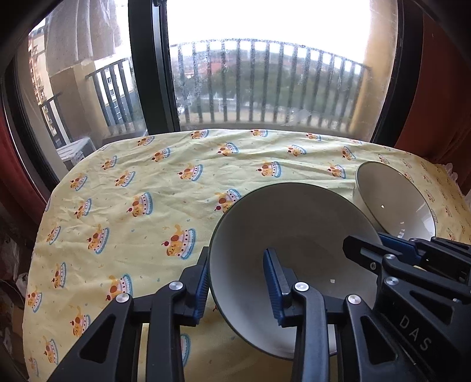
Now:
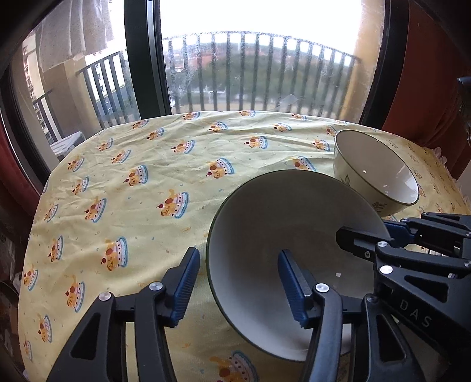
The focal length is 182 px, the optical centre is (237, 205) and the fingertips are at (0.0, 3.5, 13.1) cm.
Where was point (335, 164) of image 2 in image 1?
[353, 198]
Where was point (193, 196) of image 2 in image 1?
[201, 234]
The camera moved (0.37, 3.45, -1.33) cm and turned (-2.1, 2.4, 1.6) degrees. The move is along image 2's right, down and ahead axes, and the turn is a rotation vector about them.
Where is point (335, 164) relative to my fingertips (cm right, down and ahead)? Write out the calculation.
Same point in image 1: (353, 198)
Lens distortion: too large to triangulate
Depth ~ 16.5 cm
Right of the camera ~ 10.1 cm
Down from the camera ~ -4.3 cm
Offset = (right, down, depth) - fingertips = (10.1, -4.3, 16.5) - (0.0, 3.5, 13.1) = (10.1, -7.8, 3.4) cm
Between the fingers? no
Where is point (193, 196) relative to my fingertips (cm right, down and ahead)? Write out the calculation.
Same point in image 1: (201, 234)
Lens distortion: small
Corrected for the turn = (201, 234) rotated by (2.1, -2.4, -1.6) degrees = (194, 229)
Shift in y = 229 - 196 = 33 px
Pixels from centre = 229 - 205 = 24 px
Depth = (focal length * move down - pixels from centre * move ahead) / shift = (182 * 3.45 - 24 * (-1.33)) / 33 = (627.9 - (-31.92)) / 33 = 659.82 / 33 = 20.0 cm
Right of the camera ~ -5.0 cm
Down from the camera ~ -1.1 cm
Offset = (right, down, depth) - fingertips = (-5.0, -1.1, 20.0) - (0.0, 3.5, 13.1) = (-5.0, -4.6, 6.9) cm
Between the fingers? no
